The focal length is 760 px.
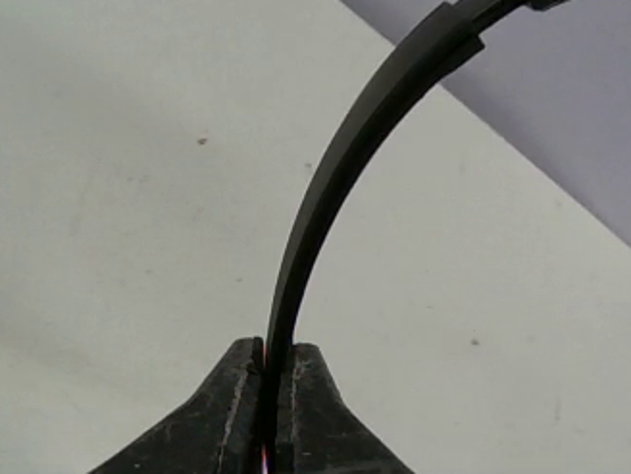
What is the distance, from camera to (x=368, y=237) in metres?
0.608

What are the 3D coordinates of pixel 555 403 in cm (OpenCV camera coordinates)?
(21.6, 15.0, 67.6)

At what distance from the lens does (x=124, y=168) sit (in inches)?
19.83

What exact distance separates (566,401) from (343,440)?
64.7 cm

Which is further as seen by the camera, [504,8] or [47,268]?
[47,268]

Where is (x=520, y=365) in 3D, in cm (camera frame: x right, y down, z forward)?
(18.1, 11.3, 66.4)

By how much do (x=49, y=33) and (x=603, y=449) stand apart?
1.924 feet

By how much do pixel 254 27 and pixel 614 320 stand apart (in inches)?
18.07

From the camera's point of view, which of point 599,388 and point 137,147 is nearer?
point 137,147

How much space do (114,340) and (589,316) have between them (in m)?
0.483

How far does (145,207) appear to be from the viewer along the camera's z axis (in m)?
0.503

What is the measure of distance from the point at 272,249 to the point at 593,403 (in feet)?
1.194

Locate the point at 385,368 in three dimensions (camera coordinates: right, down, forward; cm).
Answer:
(5.4, 10.1, 57.7)

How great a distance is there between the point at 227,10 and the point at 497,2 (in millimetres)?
523

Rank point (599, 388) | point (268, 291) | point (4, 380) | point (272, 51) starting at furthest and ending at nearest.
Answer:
1. point (599, 388)
2. point (272, 51)
3. point (268, 291)
4. point (4, 380)

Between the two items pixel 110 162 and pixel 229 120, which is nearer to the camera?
pixel 110 162

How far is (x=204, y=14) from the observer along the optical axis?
1.911ft

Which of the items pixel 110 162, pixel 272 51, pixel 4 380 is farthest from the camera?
pixel 272 51

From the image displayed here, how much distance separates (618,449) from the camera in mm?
707

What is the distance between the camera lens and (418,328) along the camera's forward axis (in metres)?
0.609

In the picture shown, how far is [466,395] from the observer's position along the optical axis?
2.025 ft

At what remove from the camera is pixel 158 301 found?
488mm

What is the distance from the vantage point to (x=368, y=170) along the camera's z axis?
62.9cm
